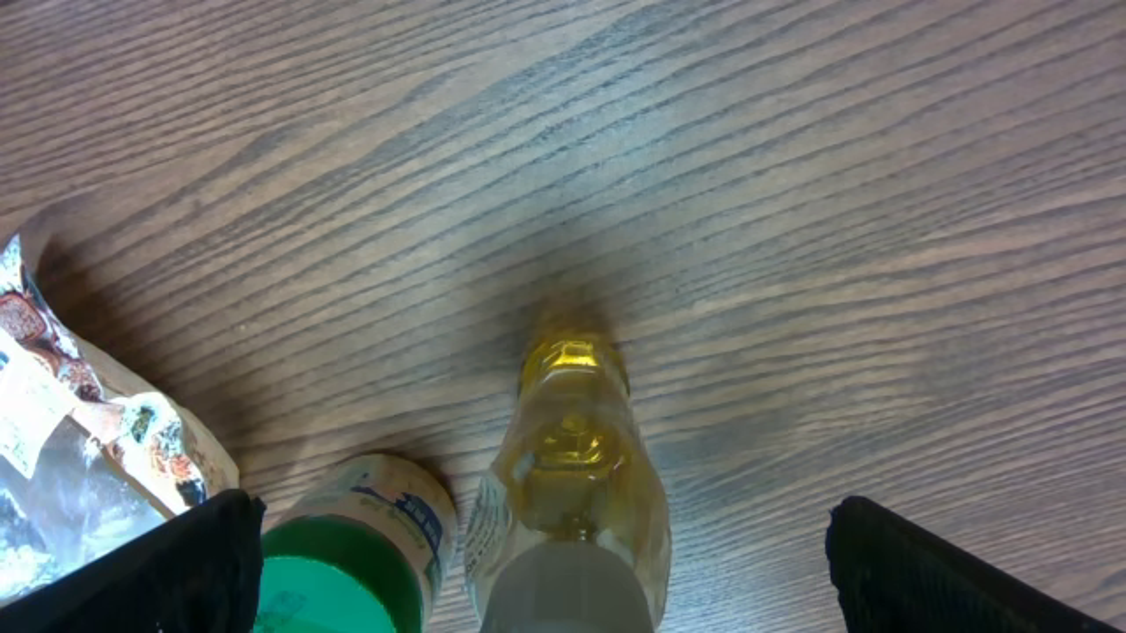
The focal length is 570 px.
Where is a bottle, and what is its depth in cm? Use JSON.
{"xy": [569, 542], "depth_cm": 9.9}
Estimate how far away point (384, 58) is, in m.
0.228
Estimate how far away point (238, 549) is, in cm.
8.8
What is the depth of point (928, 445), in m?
0.240
